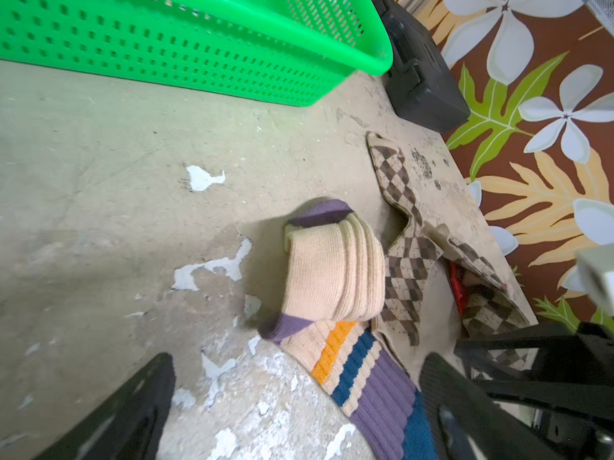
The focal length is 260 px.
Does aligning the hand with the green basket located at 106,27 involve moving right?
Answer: no
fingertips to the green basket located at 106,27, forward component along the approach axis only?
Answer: 0.112 m in the pointing direction.
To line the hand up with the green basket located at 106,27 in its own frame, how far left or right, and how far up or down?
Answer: Move the gripper 0.107 m to the left and 0.111 m up.
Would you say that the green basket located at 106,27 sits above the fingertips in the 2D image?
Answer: Yes.
